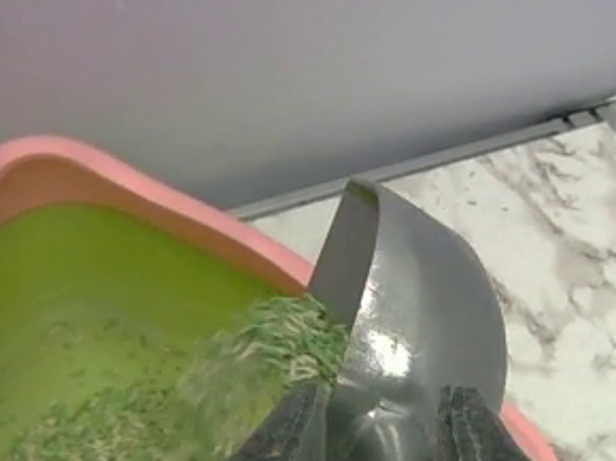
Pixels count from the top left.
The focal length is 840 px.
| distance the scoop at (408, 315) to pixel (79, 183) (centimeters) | 30 |
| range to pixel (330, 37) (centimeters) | 53 |
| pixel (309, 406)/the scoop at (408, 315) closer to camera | pixel (309, 406) |
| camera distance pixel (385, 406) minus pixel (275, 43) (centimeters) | -37 |
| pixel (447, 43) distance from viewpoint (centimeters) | 58 |
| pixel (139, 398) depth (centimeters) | 50 |
